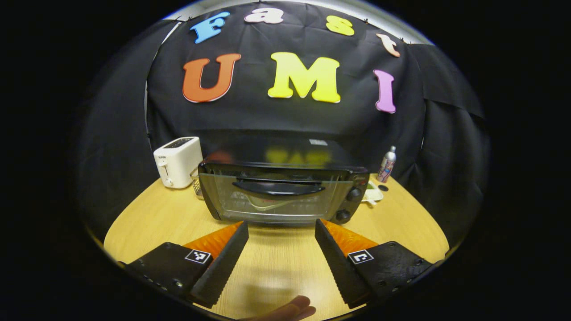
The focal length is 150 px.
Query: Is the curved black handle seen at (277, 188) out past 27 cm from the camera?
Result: nope
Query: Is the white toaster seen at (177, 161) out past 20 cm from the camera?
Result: yep
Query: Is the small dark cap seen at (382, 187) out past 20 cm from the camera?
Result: yep
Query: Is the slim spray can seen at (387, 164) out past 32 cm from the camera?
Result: yep
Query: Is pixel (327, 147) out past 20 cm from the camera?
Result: yep
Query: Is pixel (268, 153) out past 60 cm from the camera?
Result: nope
